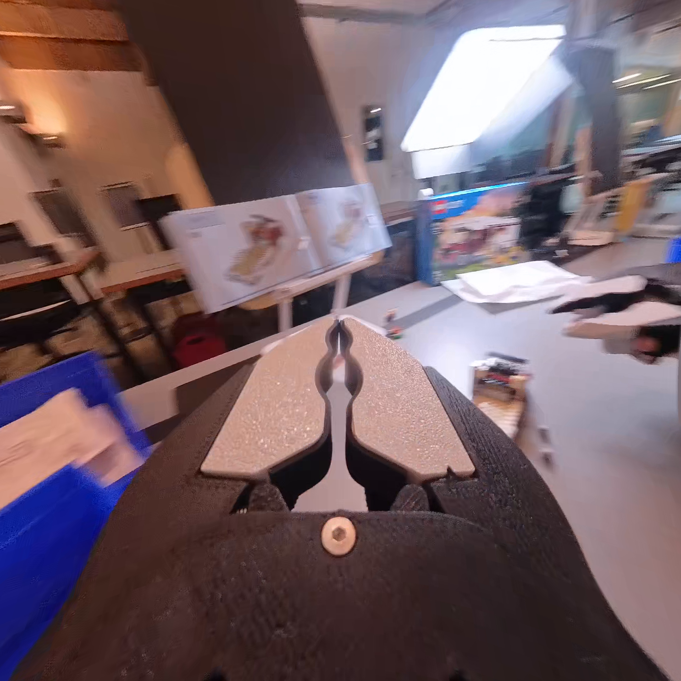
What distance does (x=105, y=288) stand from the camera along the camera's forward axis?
1324 millimetres

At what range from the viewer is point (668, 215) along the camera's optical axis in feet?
4.067

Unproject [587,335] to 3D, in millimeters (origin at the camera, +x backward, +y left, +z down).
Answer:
(-306, -264, -5)

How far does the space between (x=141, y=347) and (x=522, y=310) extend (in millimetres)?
2787

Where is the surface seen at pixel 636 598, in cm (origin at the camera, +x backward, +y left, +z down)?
(-21.3, -22.1, 19.2)

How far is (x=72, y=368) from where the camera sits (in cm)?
46.3

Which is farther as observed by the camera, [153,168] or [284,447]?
[153,168]

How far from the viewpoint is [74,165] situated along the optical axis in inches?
178.08

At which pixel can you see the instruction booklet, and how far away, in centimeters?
(272, 250), 43.0 centimeters

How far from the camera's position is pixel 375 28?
419.1 cm

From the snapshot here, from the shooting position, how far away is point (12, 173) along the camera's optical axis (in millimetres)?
2970

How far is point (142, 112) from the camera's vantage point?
15.562 ft

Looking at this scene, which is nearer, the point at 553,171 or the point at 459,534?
the point at 459,534

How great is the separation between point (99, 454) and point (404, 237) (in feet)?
8.174

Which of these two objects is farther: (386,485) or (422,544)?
(386,485)

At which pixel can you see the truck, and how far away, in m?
[497,387], 0.373 m

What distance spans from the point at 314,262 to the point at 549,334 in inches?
17.53

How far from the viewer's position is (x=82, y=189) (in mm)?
4579

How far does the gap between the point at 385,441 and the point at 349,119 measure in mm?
5627
